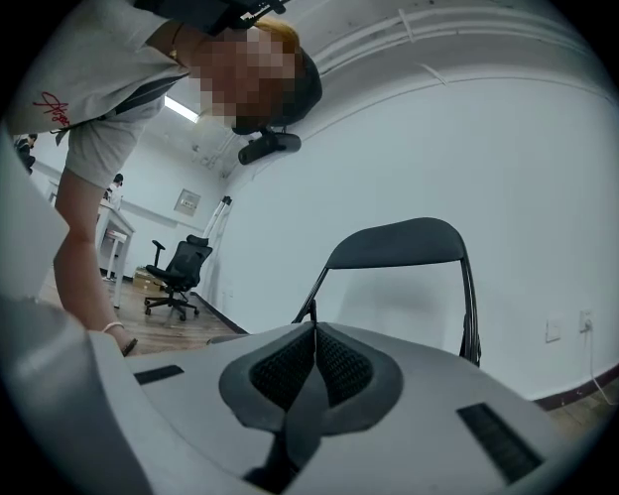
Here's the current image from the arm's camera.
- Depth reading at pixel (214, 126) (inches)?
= 76.1
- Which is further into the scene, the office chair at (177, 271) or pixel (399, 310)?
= office chair at (177, 271)
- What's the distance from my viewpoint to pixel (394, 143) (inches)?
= 28.7
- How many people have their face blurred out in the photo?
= Just one.
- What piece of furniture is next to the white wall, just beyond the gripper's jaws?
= A folding chair with a dark backrest is next to the wall.
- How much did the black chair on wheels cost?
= The photo doesn't show what the chair cost, so I can't tell.
